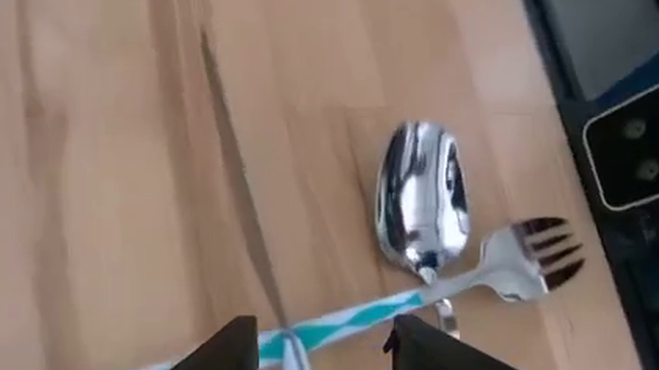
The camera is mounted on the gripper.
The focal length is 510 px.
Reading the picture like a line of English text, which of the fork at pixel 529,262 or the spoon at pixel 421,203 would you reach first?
The spoon

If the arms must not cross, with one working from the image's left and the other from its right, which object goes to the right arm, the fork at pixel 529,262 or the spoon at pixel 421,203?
The fork

